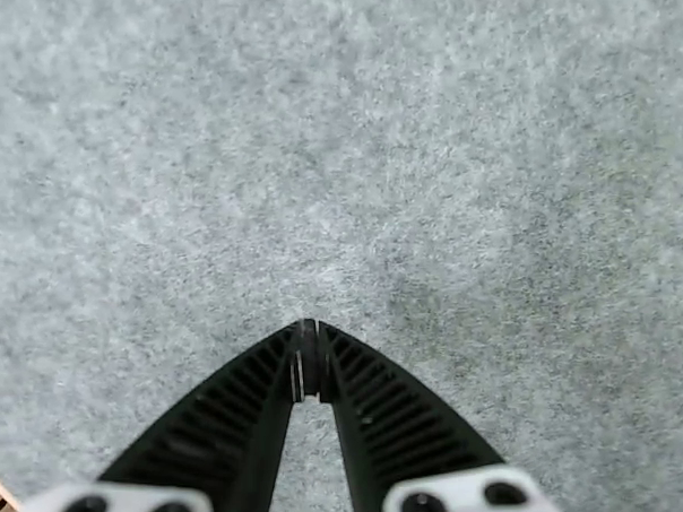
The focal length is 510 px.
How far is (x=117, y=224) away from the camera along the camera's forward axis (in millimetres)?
159

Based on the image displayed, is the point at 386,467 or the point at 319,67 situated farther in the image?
the point at 319,67

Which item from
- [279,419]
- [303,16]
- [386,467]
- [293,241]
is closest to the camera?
[386,467]

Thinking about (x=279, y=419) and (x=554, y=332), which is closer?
(x=279, y=419)

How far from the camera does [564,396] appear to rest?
0.612ft

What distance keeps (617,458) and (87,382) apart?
0.197m

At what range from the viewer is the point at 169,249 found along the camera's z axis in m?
0.163

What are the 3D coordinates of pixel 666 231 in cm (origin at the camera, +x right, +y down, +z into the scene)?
(10.2, -0.8, 16.4)

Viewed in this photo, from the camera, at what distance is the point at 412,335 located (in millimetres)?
176

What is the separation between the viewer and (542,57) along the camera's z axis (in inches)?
5.65

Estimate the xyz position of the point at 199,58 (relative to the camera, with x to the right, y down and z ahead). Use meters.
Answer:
(-0.039, -0.055, 0.142)

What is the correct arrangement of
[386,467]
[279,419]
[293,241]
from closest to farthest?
[386,467] → [279,419] → [293,241]

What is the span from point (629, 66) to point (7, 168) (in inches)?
7.16

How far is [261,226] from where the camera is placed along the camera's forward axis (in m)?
0.161

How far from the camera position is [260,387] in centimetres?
10.6

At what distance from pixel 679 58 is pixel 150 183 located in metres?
0.156

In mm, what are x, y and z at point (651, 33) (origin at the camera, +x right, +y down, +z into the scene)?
(85, -61, 142)

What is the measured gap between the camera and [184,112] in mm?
147

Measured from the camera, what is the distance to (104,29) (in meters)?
0.138

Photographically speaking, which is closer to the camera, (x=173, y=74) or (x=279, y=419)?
(x=279, y=419)

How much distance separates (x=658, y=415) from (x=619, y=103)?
11.6 centimetres

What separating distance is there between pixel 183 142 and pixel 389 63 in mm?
63

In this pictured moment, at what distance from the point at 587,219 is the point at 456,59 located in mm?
65
